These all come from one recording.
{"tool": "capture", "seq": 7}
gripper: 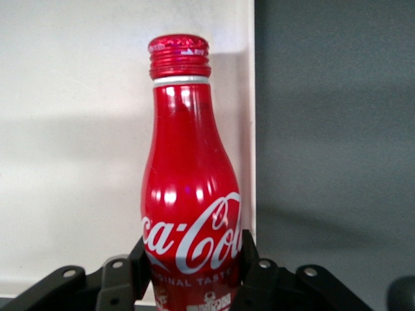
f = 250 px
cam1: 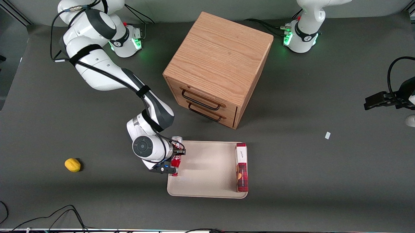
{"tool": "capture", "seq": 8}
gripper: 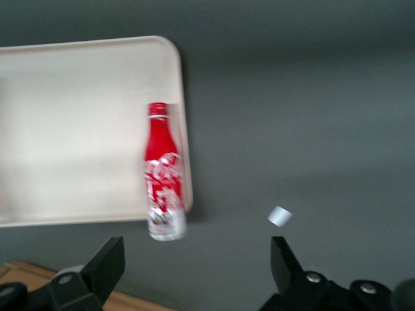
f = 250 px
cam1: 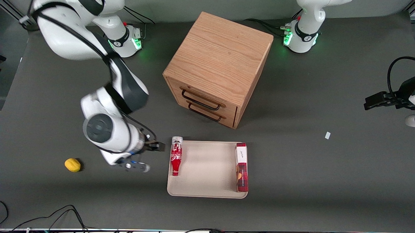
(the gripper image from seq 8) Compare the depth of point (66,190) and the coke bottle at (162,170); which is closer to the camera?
coke bottle at (162,170)

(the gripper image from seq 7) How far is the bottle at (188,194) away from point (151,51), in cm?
6.7

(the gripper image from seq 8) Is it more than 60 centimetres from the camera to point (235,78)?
no

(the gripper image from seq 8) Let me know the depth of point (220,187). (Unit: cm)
39.7

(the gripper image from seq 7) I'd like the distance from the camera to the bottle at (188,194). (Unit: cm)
11.1

